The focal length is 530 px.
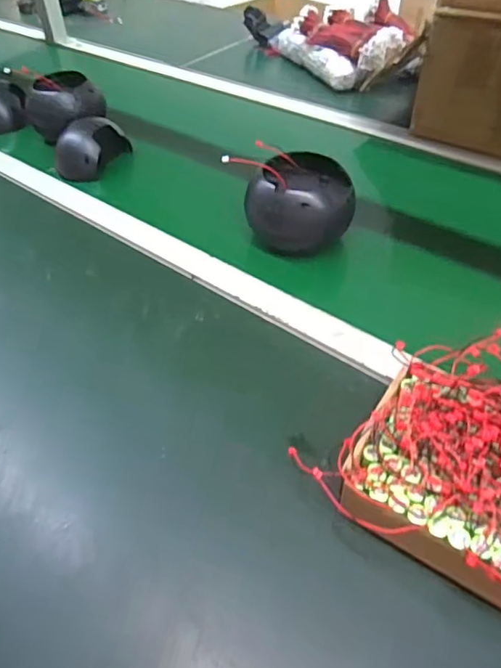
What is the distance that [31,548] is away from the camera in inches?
16.34

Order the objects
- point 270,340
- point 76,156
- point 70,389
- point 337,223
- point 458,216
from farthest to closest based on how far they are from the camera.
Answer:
1. point 458,216
2. point 76,156
3. point 337,223
4. point 270,340
5. point 70,389

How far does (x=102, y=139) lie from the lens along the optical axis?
2.664 ft

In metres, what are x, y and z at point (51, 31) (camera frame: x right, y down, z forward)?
(-0.488, -0.740, 1.241)

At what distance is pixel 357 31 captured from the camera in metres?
1.039

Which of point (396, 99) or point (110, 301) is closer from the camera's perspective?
point (110, 301)

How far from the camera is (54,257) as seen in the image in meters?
0.665

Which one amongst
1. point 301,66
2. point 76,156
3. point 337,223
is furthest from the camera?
point 301,66

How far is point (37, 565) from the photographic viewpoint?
408 millimetres

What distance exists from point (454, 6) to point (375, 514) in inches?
26.76

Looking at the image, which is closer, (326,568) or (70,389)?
(326,568)

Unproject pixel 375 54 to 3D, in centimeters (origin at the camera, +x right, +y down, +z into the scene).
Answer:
(22.2, -50.4, 94.9)

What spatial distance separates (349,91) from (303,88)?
0.145m

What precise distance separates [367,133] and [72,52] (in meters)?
0.794

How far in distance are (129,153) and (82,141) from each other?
0.083 m

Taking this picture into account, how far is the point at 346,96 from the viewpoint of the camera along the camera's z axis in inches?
39.58

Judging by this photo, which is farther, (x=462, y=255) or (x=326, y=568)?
(x=462, y=255)

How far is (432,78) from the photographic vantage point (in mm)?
794

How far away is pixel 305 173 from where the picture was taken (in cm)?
65.4

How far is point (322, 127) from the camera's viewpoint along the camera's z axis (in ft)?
3.310

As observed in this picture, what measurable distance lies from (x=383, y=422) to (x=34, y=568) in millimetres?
294

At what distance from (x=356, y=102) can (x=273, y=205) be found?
1.695 ft

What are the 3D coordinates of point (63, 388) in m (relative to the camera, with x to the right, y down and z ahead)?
(-0.186, 0.053, 0.513)
